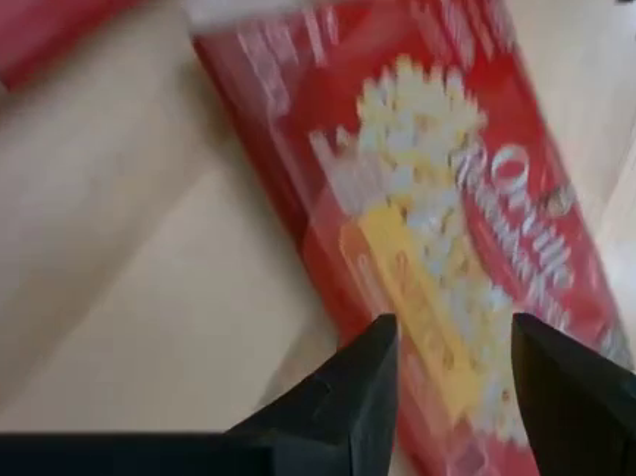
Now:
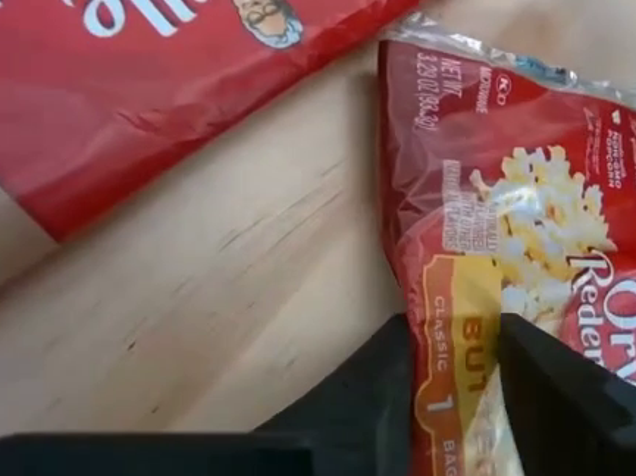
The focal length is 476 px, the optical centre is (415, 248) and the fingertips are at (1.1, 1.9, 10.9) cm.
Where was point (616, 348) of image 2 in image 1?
[515, 210]
